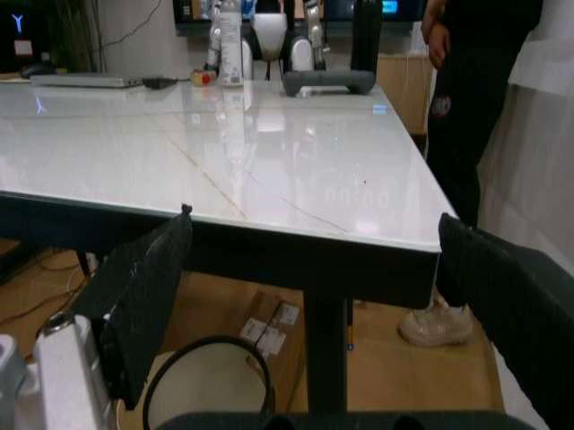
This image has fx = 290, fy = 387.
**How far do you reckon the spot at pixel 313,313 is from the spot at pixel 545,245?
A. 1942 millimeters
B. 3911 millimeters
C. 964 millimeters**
C. 964 millimeters

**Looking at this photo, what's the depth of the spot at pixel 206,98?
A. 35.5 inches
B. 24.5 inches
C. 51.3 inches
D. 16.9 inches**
B. 24.5 inches

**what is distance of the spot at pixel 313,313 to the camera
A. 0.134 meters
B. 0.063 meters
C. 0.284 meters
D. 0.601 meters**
C. 0.284 meters

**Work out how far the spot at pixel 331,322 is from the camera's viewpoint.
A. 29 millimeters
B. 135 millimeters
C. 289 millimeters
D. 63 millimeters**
C. 289 millimeters

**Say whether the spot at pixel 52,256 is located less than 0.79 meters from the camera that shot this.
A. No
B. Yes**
A. No

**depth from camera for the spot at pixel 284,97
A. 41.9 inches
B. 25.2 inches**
B. 25.2 inches

